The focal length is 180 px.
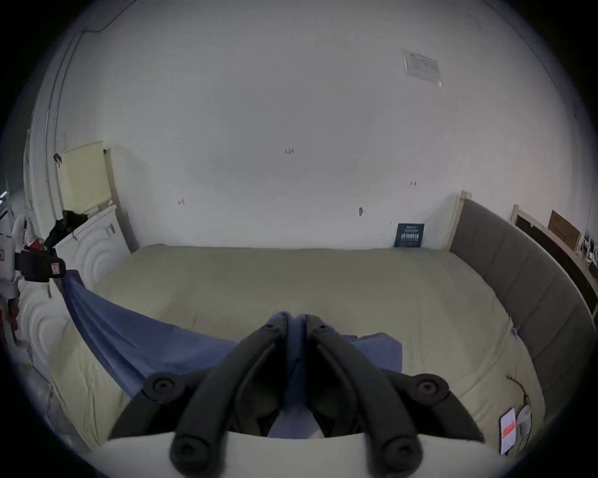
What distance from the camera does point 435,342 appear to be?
362 millimetres

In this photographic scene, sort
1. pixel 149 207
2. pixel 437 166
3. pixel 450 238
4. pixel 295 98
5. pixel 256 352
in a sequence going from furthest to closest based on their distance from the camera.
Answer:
pixel 149 207 > pixel 450 238 > pixel 437 166 > pixel 295 98 > pixel 256 352

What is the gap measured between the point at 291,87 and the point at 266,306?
0.887 meters

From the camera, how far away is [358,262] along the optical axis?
0.773 m

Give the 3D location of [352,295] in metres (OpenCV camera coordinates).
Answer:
(0.189, 0.201, 0.593)

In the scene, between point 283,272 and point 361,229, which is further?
point 361,229

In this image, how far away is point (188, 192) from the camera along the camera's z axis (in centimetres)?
84.0

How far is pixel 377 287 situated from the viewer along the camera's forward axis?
0.614m

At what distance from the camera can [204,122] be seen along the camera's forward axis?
0.661 metres

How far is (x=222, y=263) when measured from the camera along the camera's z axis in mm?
803

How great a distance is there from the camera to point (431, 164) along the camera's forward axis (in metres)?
0.675

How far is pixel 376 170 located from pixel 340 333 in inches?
27.22

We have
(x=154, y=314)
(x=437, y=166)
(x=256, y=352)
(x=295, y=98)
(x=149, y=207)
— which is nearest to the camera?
(x=256, y=352)

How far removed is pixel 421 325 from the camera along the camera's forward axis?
0.429 meters

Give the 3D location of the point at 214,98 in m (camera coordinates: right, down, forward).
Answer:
(-0.400, -0.671, 0.601)

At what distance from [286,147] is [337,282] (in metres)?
0.614

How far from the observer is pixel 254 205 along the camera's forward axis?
2.804ft

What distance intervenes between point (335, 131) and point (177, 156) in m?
0.824

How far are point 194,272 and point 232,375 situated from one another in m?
0.831

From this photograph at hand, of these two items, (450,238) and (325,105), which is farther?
(450,238)

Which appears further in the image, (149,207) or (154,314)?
(149,207)

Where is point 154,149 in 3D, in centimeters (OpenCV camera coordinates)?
(-84.0, -52.6, 71.6)

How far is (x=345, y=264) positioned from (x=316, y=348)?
716mm
